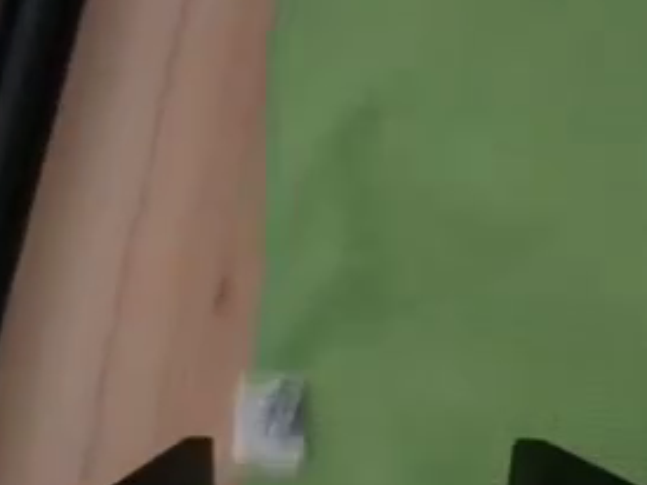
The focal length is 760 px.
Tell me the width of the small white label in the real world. I'd estimate 1.7 centimetres.
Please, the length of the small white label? Probably 2.6 centimetres.
